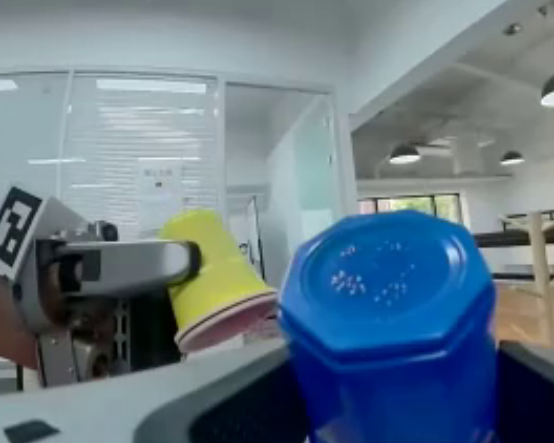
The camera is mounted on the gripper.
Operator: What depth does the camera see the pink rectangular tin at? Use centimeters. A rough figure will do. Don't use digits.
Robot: no pink rectangular tin in view
